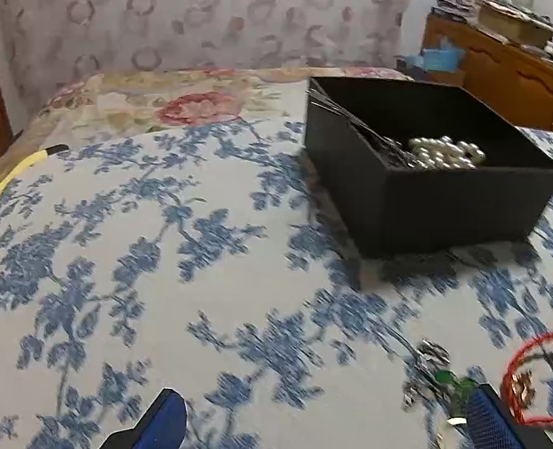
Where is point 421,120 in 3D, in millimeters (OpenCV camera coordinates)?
(113, -87, 280)

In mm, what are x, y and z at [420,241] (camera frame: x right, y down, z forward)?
(76, 8, 192)

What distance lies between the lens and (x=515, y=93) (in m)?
1.417

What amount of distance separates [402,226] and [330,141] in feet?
0.238

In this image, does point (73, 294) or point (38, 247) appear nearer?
point (73, 294)

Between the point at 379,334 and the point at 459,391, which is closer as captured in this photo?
the point at 459,391

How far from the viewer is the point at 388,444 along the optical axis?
0.392 feet

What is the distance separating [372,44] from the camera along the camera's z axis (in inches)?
79.01

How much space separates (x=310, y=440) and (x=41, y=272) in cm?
17.3

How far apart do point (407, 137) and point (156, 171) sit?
7.62 inches

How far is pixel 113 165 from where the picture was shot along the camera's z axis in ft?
0.896

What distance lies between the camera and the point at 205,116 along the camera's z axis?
3.380 ft

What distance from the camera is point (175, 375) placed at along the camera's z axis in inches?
5.65

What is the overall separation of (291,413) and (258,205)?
0.424ft

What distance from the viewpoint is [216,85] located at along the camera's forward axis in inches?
48.16

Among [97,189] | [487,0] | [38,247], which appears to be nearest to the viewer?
[38,247]

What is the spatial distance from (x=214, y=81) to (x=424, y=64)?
1.104 meters

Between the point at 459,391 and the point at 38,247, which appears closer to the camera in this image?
the point at 459,391

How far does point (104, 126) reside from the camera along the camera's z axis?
0.971 metres

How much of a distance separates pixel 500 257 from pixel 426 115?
0.135 metres

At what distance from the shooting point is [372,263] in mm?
193

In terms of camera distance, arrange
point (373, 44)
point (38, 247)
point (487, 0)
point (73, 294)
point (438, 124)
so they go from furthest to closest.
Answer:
point (373, 44) → point (487, 0) → point (438, 124) → point (38, 247) → point (73, 294)

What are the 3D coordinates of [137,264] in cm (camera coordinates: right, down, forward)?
(-7.5, 1.9, 19.2)
